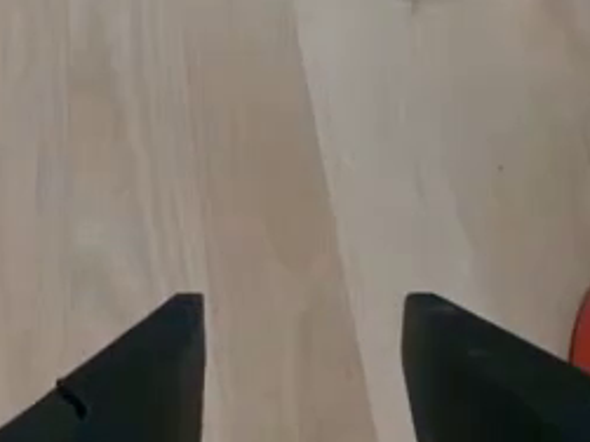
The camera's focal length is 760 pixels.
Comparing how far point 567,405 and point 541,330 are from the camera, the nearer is point 567,405.
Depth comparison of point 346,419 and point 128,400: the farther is point 346,419.
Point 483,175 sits 29cm from the camera.
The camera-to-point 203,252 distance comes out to 26cm.
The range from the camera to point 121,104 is 29cm.
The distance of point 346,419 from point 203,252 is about 7cm.
